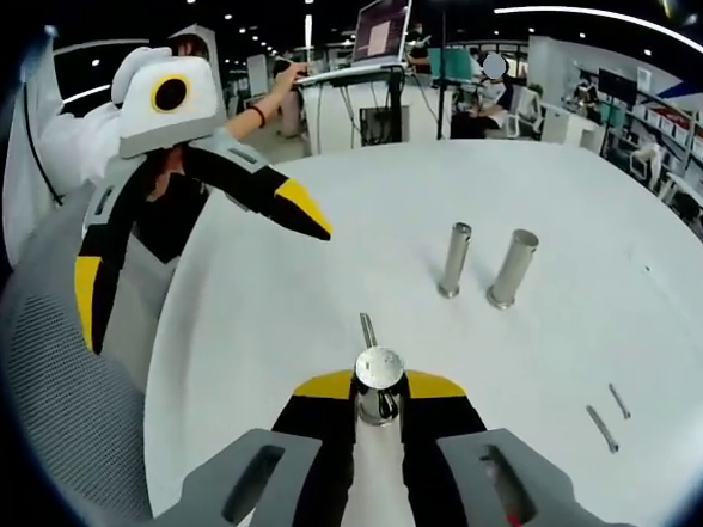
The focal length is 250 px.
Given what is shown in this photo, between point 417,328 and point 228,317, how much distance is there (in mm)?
157

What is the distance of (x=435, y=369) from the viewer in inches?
5.92

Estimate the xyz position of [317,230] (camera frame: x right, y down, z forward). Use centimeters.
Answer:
(-2.2, -2.2, 16.4)

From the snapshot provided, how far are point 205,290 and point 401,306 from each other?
19.0cm

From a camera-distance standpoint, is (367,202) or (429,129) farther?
(429,129)

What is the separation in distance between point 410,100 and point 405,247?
1.987 meters

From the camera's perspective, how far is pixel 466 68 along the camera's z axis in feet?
3.938

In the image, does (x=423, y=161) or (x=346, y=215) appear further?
(x=423, y=161)

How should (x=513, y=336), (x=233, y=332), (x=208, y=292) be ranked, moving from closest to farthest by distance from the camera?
(x=513, y=336), (x=233, y=332), (x=208, y=292)

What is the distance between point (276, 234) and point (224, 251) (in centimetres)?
6.7

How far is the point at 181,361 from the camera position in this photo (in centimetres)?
16.8

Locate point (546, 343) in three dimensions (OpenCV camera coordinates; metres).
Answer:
(0.148, 0.062, 0.145)

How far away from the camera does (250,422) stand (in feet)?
0.436

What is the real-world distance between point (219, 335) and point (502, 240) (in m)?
0.288

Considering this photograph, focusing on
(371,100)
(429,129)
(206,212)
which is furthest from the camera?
(429,129)

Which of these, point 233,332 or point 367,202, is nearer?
point 233,332

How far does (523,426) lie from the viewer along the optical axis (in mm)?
107

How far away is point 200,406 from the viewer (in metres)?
0.139

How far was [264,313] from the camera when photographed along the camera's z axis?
20.0 centimetres

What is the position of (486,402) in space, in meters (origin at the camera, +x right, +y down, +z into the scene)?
(0.083, 0.088, 0.127)

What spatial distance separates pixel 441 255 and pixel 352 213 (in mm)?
121

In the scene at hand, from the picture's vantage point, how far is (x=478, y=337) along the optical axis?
0.162 m

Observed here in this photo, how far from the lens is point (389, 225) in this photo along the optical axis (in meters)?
0.274
